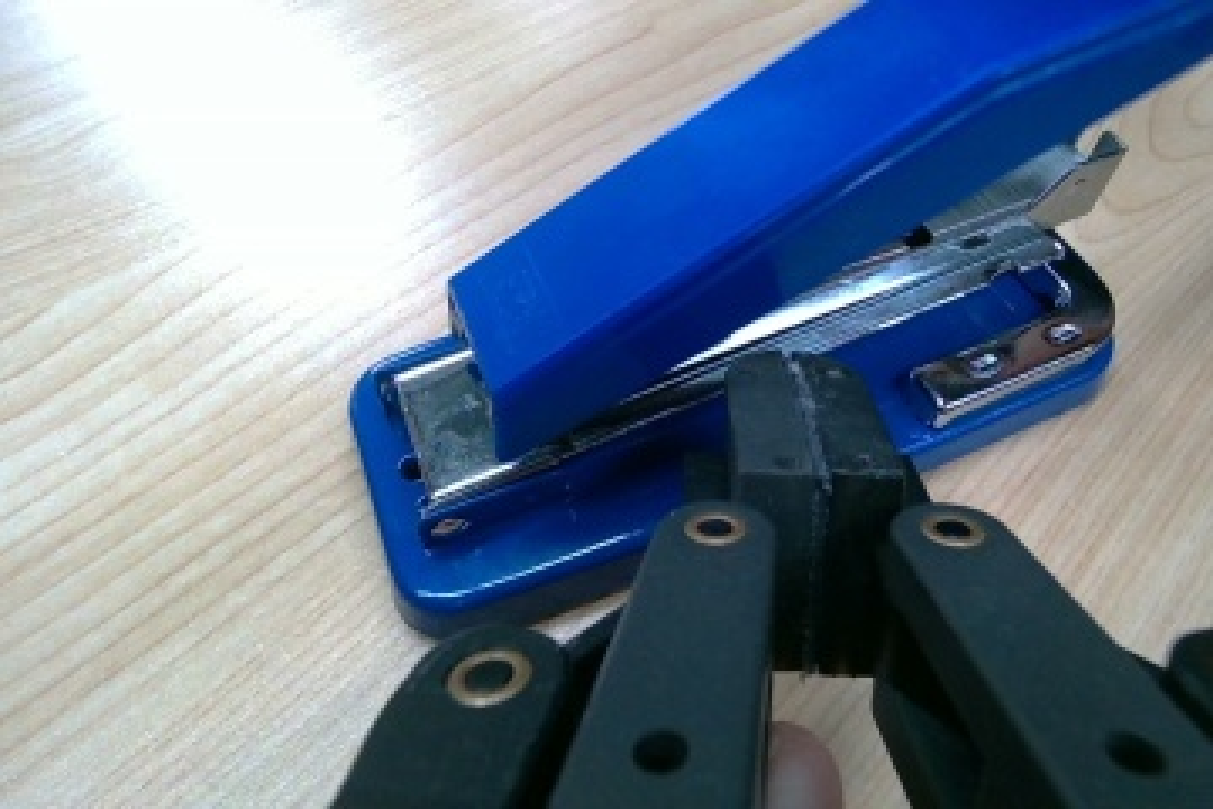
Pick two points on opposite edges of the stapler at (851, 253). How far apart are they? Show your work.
Actual size ~ 13.0 cm
Opposite edges: (362, 461), (1116, 142)
Apparent size = sqrt((1116 - 362)**2 + (461 - 142)**2) = 819 px
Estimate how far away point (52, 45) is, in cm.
18.4
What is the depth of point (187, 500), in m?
0.116
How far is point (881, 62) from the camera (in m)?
0.090
